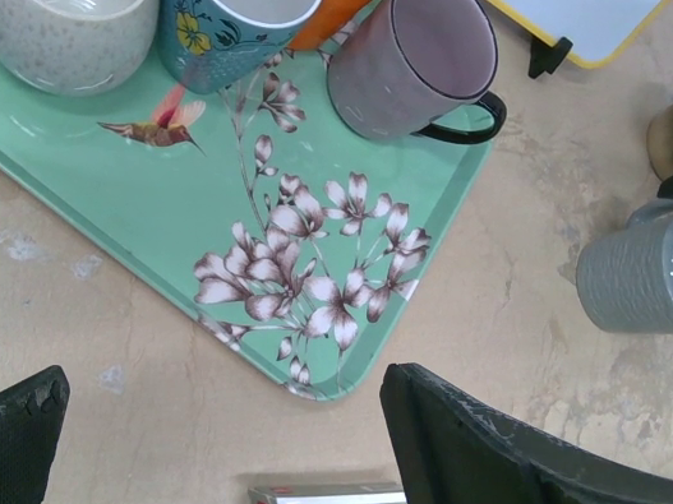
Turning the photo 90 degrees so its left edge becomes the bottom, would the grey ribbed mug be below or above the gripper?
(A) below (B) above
B
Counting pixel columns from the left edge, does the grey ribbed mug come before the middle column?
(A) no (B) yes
A
